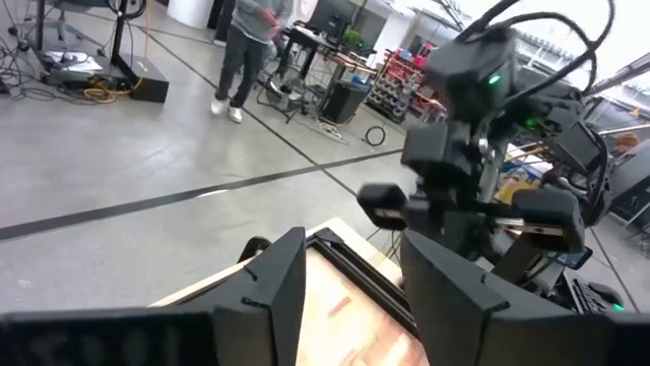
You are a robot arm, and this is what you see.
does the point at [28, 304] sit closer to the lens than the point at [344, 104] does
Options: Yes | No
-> Yes
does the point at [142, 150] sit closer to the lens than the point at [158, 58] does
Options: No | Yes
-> Yes
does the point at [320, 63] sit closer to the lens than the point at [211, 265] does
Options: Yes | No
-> No
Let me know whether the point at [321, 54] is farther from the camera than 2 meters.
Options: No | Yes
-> Yes
